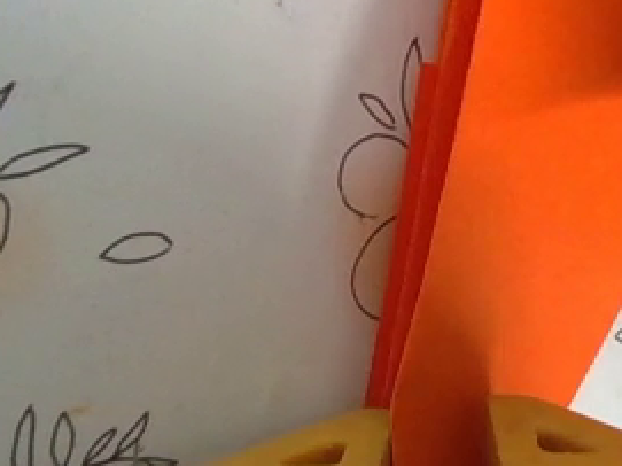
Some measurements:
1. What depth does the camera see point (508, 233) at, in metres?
0.095 metres
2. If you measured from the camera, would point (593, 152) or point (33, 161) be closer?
point (33, 161)
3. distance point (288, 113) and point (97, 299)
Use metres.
0.024 metres
